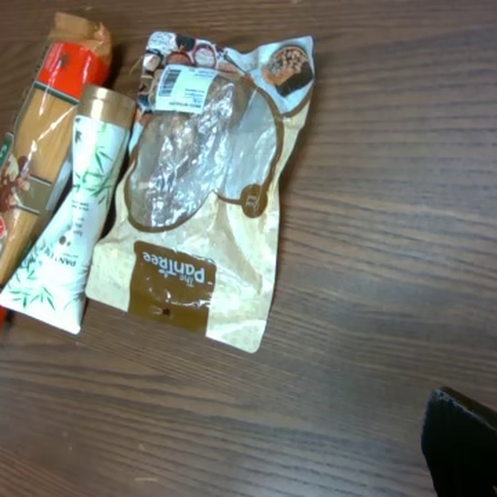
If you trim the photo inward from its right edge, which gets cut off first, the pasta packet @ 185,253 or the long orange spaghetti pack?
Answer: the pasta packet
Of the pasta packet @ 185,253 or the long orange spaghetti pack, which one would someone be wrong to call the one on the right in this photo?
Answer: the long orange spaghetti pack
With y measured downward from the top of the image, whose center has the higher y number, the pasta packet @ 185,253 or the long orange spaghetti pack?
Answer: the pasta packet
